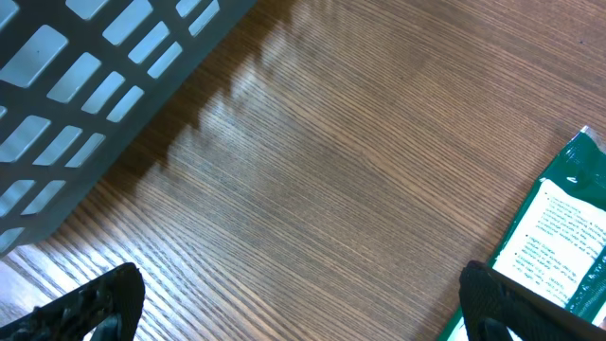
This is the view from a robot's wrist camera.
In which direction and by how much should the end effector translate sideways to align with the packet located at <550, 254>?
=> It's 16.5 centimetres right.
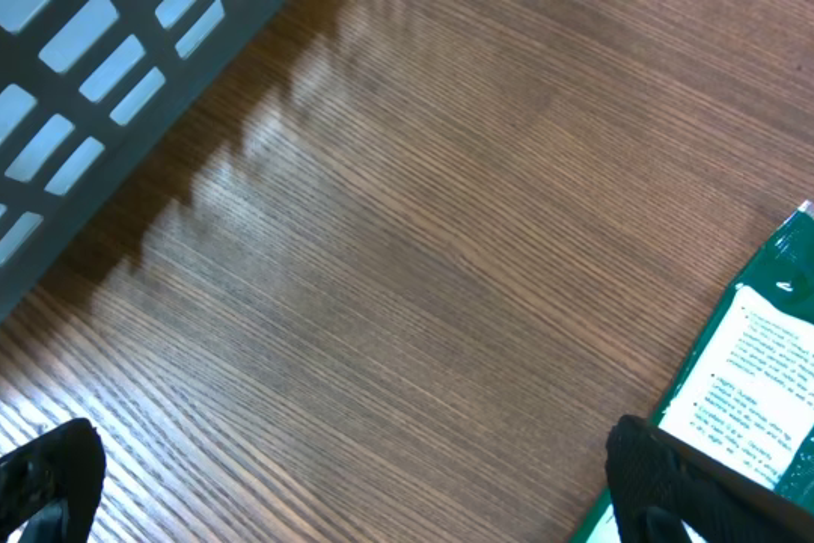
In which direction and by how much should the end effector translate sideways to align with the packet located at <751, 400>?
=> It's 16.6 centimetres right.
